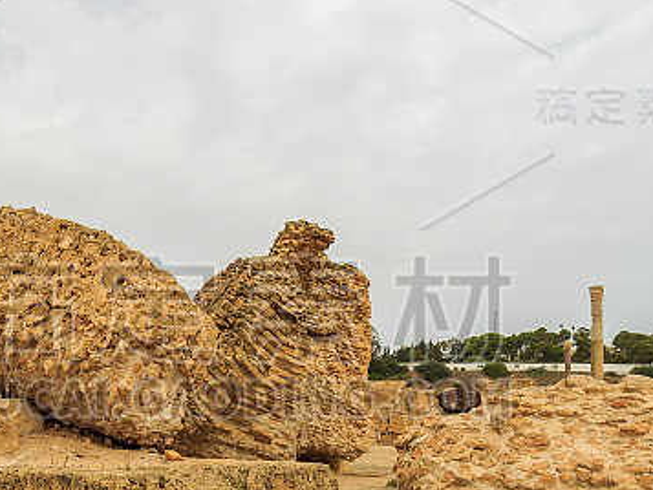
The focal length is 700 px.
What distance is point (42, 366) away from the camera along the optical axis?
18.0 feet

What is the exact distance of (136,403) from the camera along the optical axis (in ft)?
18.3

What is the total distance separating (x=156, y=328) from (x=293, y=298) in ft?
10.7

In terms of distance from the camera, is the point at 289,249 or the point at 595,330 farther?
the point at 595,330

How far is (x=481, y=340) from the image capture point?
59.2m

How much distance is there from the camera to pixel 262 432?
26.1 feet

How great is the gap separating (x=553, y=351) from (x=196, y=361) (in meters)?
54.1

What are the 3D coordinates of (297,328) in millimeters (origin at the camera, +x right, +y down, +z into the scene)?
(-395, 1076, 8810)

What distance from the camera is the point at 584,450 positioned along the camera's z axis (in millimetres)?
4427

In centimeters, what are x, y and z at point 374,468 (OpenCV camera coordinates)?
(75, 363, 1109)

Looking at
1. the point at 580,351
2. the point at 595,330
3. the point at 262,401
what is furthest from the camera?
the point at 580,351

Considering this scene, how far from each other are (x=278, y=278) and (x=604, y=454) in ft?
16.9

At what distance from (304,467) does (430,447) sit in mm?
1043

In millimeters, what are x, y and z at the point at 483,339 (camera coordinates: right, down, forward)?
(12470, 7928, 58567)

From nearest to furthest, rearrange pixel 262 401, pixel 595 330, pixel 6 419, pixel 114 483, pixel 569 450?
1. pixel 114 483
2. pixel 569 450
3. pixel 6 419
4. pixel 262 401
5. pixel 595 330

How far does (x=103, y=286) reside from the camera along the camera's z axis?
573cm

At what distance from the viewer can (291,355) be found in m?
8.56

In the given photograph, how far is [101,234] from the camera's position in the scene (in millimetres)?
6009

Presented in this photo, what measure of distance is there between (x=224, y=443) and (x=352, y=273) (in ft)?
10.4

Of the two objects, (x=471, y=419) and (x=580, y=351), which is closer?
(x=471, y=419)

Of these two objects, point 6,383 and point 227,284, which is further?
point 227,284

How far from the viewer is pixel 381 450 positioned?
16.6 metres

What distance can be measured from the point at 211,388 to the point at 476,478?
4.06 metres
